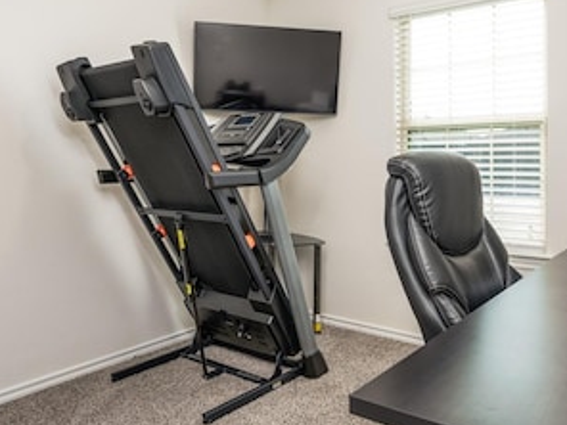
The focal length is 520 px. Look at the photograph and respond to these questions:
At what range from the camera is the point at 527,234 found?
10.1ft

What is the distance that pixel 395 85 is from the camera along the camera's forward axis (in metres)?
3.48

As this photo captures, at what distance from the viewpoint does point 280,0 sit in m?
4.00

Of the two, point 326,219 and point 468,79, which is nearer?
point 468,79

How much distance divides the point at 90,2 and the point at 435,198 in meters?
2.37

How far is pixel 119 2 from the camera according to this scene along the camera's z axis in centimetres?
305

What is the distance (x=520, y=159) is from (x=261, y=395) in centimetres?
199

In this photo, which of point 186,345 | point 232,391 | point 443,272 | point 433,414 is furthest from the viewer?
point 186,345

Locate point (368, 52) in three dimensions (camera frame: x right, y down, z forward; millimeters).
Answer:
(600, -1131, 3569)

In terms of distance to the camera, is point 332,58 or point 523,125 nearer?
point 523,125

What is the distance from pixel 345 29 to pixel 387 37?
344 mm

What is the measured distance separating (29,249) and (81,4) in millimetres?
1378

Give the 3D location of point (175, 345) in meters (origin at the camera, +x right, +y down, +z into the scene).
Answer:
(-0.70, 0.85, 3.48)

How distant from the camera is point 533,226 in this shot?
3047mm

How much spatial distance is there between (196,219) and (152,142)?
42 cm

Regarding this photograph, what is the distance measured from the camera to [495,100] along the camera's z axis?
10.3 feet

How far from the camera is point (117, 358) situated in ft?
10.5

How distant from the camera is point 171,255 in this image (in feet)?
9.91

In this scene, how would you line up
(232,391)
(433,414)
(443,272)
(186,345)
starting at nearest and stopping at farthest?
1. (433,414)
2. (443,272)
3. (232,391)
4. (186,345)

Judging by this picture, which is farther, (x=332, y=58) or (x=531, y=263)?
(x=332, y=58)

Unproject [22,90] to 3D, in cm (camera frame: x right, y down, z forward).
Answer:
(-135, -63, 266)

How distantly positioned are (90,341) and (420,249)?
227cm

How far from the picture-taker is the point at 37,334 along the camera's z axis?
9.24 ft
